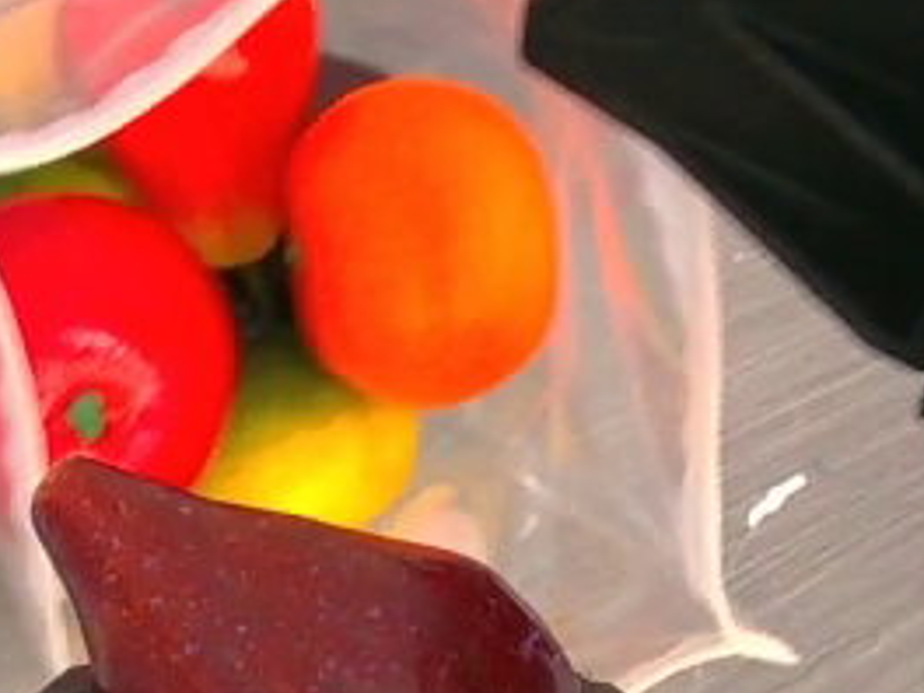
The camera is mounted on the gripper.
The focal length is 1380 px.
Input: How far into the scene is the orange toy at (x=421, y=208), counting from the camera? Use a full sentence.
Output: The distance from the camera to the orange toy at (x=421, y=208) is 30.3 cm.
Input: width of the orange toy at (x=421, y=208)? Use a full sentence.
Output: The orange toy at (x=421, y=208) measures 5.8 cm across.
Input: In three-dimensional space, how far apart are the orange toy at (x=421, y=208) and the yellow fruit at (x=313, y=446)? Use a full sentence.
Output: From the orange toy at (x=421, y=208) to the yellow fruit at (x=313, y=446) it is 7.1 cm.
